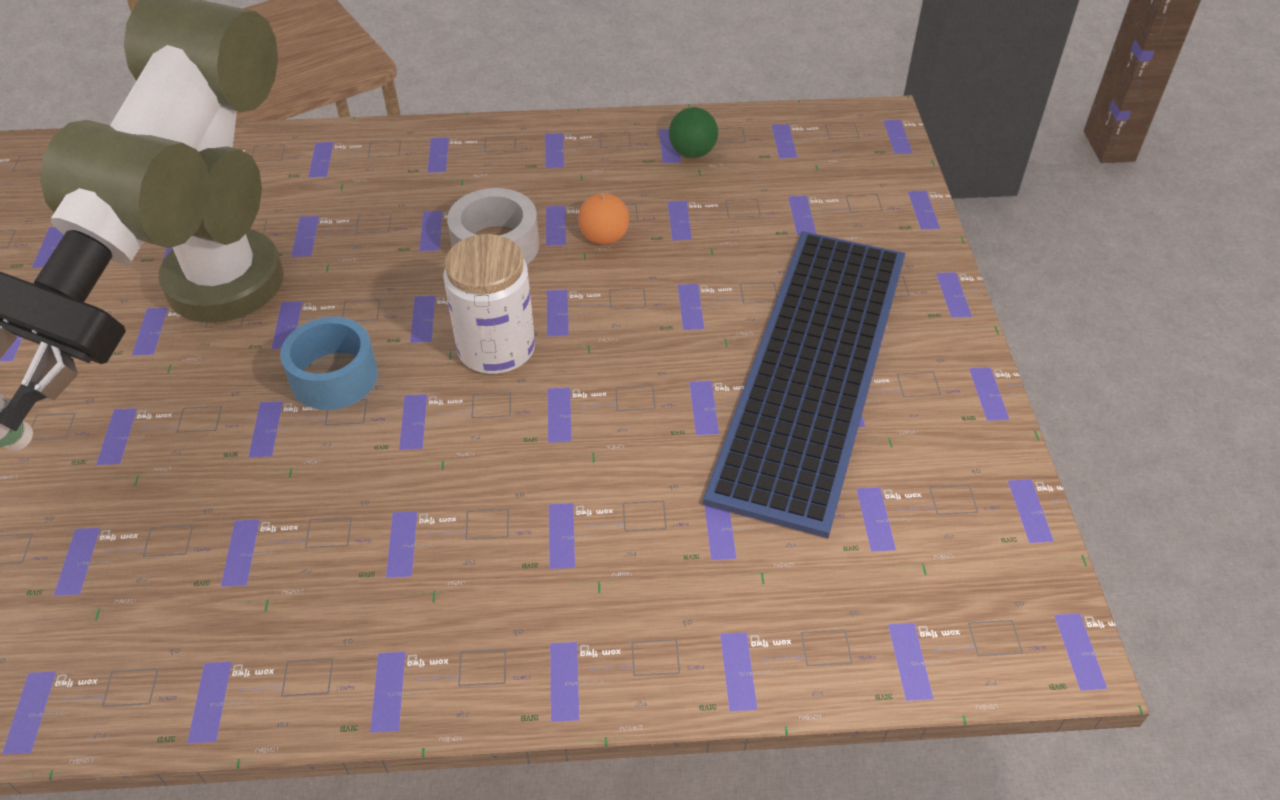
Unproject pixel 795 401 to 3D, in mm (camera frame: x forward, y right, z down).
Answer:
(1204, 168, 2)

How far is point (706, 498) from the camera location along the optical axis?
1125 mm

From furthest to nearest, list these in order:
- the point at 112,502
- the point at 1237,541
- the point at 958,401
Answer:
the point at 1237,541 > the point at 958,401 > the point at 112,502

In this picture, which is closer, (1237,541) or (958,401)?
(958,401)

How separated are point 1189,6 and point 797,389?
6.297 ft

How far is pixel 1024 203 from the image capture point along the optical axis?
2762mm

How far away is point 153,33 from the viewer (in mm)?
1162

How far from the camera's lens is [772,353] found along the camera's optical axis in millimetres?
1251

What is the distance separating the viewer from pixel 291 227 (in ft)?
4.663

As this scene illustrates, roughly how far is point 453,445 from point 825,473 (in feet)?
1.284

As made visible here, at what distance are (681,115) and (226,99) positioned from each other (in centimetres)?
57.5

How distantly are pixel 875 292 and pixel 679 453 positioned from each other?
1.075 feet

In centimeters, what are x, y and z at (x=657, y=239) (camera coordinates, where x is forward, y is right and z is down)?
(140.4, 2.2, -20.2)

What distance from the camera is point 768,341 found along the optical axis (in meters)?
1.267

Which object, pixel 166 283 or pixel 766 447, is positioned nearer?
pixel 766 447

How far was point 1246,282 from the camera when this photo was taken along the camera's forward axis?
257.3 cm

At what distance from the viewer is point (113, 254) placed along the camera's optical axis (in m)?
1.116
